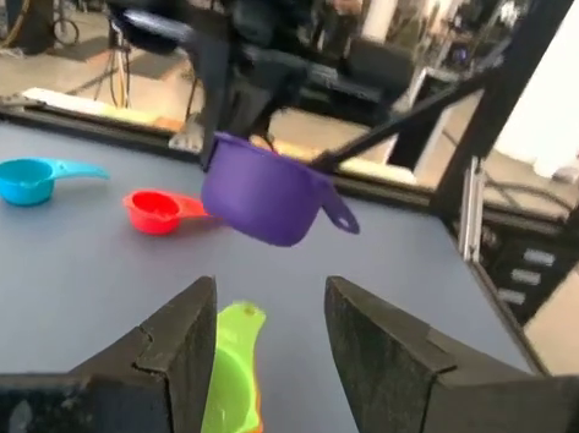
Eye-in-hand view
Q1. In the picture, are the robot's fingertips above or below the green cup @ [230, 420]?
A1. In the picture, the robot's fingertips are above the green cup @ [230, 420].

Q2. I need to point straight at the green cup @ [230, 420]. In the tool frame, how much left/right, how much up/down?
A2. Move the gripper 14 millimeters left and 146 millimeters down.

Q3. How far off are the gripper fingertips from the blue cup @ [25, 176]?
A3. I estimate 441 millimeters.

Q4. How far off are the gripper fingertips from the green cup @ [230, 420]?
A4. I estimate 175 millimeters.

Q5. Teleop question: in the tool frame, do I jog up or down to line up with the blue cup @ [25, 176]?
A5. In the end effector's frame, pointing straight at the blue cup @ [25, 176] requires the gripper to move down.

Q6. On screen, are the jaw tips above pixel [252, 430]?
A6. Yes.

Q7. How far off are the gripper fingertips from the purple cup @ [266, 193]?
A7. I estimate 98 millimeters.

